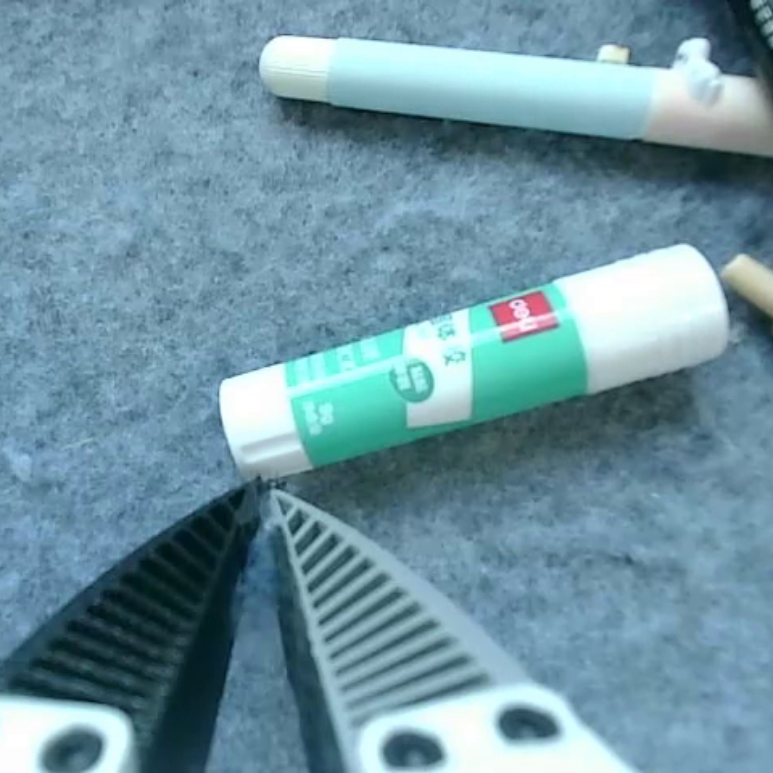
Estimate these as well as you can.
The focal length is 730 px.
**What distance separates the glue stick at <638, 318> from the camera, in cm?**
13.1

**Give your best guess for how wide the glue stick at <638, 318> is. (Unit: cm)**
2.2

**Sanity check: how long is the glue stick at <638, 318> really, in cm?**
9.4

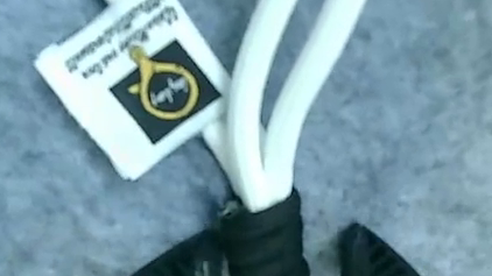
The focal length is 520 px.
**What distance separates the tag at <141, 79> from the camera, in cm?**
11.8

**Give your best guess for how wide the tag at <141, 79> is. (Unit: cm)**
3.3

